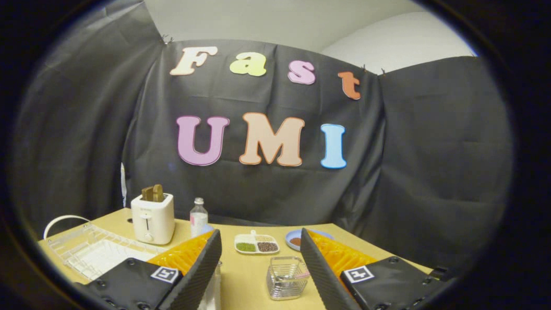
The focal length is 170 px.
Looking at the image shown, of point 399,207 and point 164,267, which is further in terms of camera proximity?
point 399,207

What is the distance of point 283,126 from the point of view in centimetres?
96.0

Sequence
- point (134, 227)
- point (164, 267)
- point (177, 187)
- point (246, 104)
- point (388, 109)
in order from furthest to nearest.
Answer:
point (388, 109) > point (246, 104) > point (177, 187) > point (134, 227) > point (164, 267)

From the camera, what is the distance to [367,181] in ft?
3.35

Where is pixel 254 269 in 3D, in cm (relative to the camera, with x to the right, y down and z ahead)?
(-5.5, 37.9, 38.5)

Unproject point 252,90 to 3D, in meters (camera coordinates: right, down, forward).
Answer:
(-0.128, -0.439, 0.930)

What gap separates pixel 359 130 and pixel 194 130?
1039mm

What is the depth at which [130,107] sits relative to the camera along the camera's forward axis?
27.17 inches

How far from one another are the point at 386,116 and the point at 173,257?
1.41 meters

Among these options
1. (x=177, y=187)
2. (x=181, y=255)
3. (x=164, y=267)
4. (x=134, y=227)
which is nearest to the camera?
(x=164, y=267)

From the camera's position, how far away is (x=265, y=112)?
0.94 meters

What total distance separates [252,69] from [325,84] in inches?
19.46

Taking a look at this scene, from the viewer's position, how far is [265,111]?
0.94m

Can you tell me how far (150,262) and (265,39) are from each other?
7.019 ft

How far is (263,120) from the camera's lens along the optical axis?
0.94 m

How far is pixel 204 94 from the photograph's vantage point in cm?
85.4

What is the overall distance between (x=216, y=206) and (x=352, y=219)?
84.2cm

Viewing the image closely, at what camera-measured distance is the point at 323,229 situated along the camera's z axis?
2.488 ft

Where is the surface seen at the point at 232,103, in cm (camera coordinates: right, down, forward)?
(-23.6, -33.3, 89.6)

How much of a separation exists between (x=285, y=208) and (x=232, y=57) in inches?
44.31

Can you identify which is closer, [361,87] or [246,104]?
[246,104]

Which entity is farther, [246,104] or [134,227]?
[246,104]

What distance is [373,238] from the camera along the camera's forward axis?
891mm
